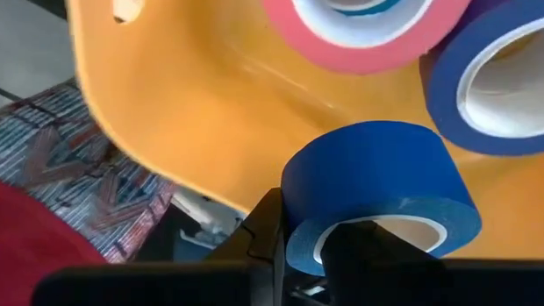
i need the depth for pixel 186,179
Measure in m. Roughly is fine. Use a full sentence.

The camera is separated from pixel 186,179 by 0.12 m.

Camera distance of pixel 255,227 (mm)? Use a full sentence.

The distance between the lens and pixel 255,227 is 73 mm.

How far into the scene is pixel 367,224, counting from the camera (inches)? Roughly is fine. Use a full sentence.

Pixel 367,224 appears at a camera distance of 3 in.

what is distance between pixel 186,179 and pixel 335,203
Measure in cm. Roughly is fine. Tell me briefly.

Straight-line distance, pixel 186,179 to pixel 335,203: 7 cm.

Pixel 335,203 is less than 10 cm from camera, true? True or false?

true

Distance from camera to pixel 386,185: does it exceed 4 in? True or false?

false

